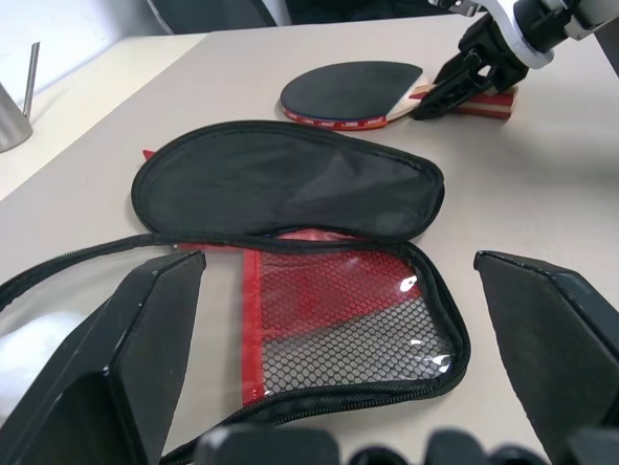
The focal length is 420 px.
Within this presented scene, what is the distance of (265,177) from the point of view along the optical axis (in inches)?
14.34

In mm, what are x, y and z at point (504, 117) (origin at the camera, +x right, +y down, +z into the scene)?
(180, -106, 377)

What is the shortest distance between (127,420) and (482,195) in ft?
0.963

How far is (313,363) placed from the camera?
221mm

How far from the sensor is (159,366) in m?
0.072

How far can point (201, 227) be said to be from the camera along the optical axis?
327 mm

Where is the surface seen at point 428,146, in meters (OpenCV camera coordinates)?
(0.107, -0.077, 0.367)

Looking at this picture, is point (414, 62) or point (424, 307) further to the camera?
point (414, 62)

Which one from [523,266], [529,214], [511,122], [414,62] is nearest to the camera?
[523,266]

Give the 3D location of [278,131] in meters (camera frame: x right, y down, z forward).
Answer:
(-0.032, -0.104, 0.424)

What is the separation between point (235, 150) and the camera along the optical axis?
1.344ft

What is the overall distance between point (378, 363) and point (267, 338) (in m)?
0.065

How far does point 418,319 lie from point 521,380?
15.4cm

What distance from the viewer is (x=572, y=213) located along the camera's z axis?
0.911 feet

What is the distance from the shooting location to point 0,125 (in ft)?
1.766

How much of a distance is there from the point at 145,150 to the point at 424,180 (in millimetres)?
296

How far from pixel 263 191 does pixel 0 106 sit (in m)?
0.435

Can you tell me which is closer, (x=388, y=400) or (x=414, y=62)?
(x=388, y=400)

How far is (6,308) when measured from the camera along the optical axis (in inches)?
11.60

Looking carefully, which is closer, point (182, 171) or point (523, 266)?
point (523, 266)

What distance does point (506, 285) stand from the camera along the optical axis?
0.090 m

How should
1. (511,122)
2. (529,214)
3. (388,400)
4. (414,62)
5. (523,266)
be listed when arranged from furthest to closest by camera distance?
1. (414,62)
2. (511,122)
3. (529,214)
4. (388,400)
5. (523,266)

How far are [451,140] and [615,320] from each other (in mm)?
326
